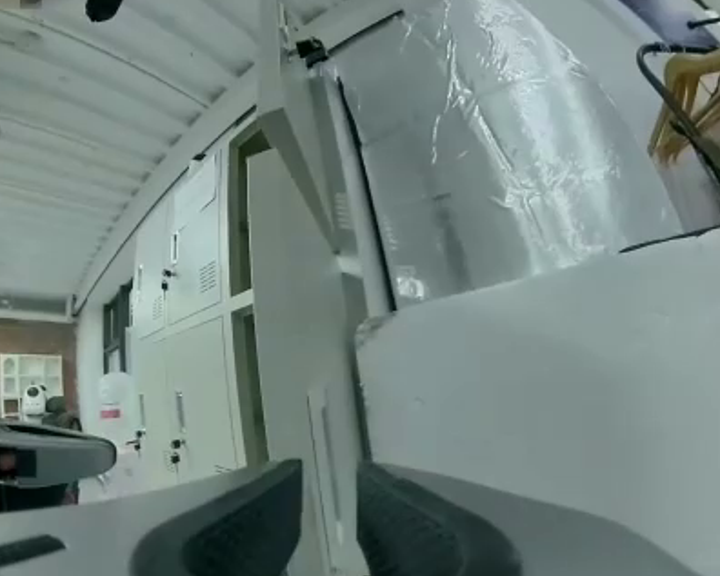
Tell me the distance from the viewpoint to pixel (128, 177). Answer: 1.78 metres
Could you check which is nearer to the camera, pixel (95, 375) or pixel (377, 164)? Answer: Pixel (377, 164)
Say the depth of pixel (206, 235). Answer: 0.60 metres
